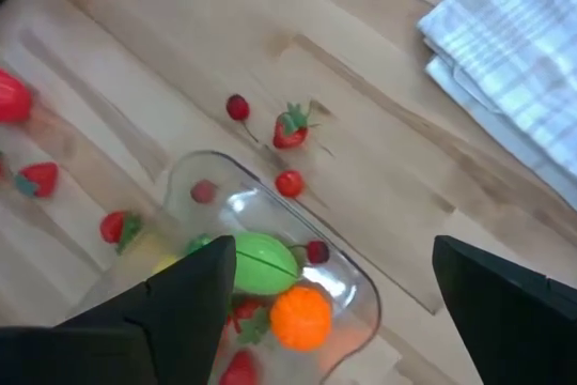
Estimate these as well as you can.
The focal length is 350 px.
<question>Does dragging the white cloth at (544,63) rightward take it away from the middle of the image?</question>
<answer>yes</answer>
<question>To tow the white cloth at (544,63) toward the nearer side edge of the picture, do you pull it left?</question>
<answer>no</answer>
